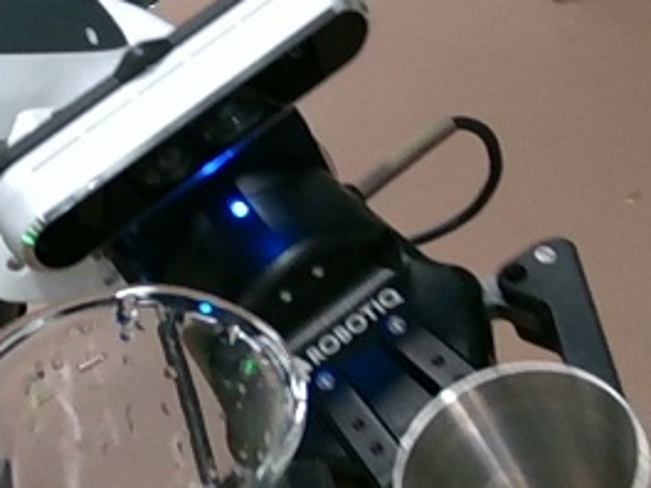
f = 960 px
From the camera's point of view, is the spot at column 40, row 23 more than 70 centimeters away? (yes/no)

No.

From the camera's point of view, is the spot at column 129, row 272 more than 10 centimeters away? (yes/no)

Yes.

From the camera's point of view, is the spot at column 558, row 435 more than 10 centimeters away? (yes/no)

Yes.

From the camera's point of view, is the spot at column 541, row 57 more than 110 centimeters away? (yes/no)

No.

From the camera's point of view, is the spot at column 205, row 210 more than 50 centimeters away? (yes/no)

No.

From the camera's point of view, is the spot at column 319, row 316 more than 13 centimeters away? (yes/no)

Yes.

